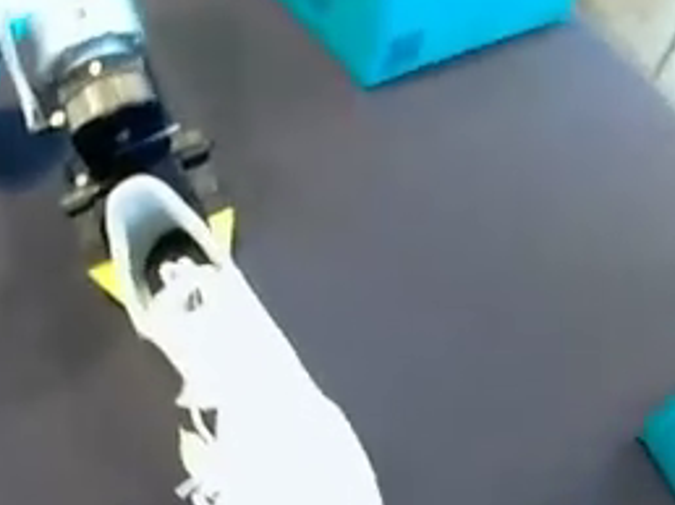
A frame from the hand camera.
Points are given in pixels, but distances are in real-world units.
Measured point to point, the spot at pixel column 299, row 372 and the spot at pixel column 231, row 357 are 0.05 m apart.
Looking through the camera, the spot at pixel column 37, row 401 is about 0.39 m away.
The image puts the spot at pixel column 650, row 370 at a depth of 0.42 m.
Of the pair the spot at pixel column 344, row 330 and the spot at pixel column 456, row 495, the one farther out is the spot at pixel column 344, row 330.
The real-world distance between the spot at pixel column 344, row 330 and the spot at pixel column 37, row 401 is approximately 0.26 m.
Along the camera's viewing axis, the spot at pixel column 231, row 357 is 0.32 m out.
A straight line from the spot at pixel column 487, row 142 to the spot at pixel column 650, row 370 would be 0.26 m long.
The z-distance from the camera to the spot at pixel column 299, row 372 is 0.34 m.
